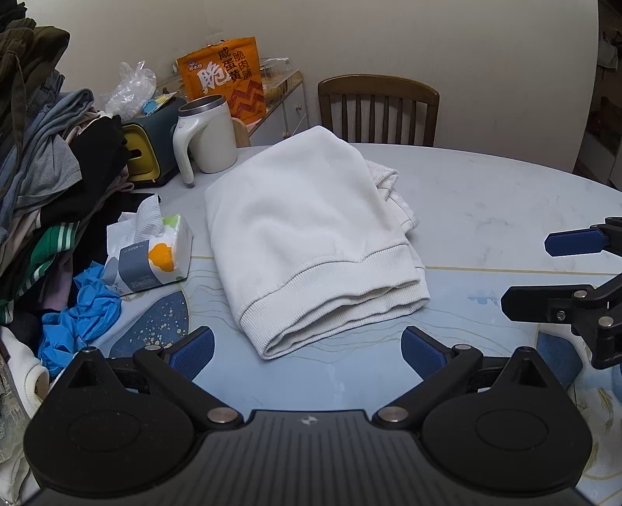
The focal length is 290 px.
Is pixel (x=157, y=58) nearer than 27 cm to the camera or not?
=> Nope
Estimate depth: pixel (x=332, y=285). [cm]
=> Around 25 cm
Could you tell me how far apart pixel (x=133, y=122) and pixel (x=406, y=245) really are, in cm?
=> Around 48 cm
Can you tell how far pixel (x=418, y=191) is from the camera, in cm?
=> Around 40 cm
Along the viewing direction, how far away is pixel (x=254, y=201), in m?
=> Around 0.30 m
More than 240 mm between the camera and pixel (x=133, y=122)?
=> Yep
